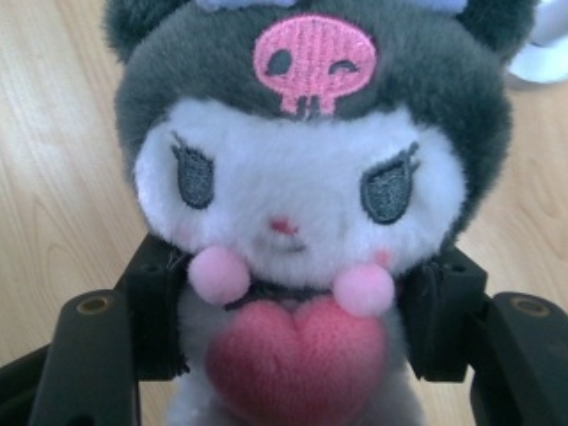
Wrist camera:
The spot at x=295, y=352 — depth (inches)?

2.5 inches

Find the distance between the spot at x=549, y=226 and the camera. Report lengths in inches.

9.3 inches

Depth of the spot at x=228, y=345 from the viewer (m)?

0.065 metres

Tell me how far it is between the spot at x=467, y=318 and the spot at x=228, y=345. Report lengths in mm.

45 millimetres

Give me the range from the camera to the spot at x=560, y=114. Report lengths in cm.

23.1 centimetres

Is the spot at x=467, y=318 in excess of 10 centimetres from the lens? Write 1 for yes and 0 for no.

0

